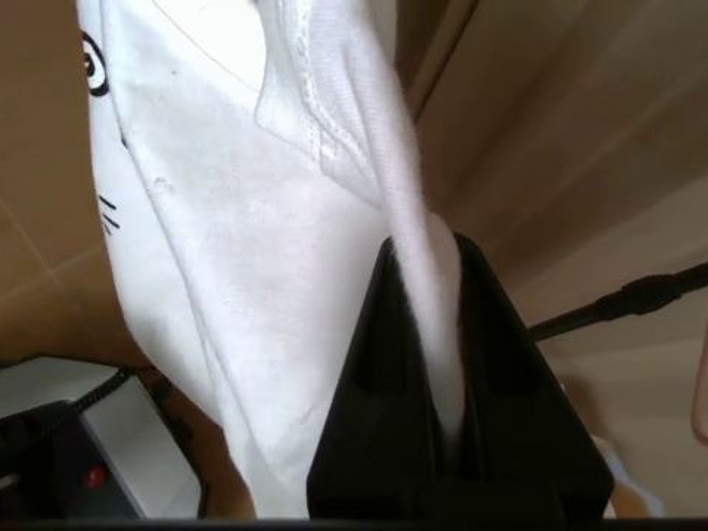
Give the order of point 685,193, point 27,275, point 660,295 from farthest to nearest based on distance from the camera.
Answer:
1. point 27,275
2. point 685,193
3. point 660,295

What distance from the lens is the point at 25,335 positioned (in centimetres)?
104.0

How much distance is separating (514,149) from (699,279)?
0.539m

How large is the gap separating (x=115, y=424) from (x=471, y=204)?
803 millimetres

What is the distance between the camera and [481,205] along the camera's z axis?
100.0cm

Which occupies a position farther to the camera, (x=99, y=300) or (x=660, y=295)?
(x=99, y=300)

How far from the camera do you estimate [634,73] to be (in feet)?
1.973

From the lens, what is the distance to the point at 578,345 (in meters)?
1.011

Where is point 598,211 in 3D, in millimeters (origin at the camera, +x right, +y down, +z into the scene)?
(421, -93, 779)

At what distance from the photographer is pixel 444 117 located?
3.061ft

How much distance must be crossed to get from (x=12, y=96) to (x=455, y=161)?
108.0 centimetres

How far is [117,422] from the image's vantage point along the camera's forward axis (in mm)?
819

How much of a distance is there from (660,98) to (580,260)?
33.1cm

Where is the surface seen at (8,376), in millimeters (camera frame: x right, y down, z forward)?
(-564, 183, 810)

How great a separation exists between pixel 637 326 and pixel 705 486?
40.6 centimetres

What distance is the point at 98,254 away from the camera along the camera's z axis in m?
1.134

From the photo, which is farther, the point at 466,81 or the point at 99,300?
the point at 99,300

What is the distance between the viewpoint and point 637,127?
0.668m

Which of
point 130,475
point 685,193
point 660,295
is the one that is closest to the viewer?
point 660,295

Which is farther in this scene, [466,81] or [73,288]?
[73,288]

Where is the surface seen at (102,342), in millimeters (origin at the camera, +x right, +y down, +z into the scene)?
(-548, 170, 1076)

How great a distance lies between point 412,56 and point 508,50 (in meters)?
0.226

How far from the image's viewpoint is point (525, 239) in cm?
100.5
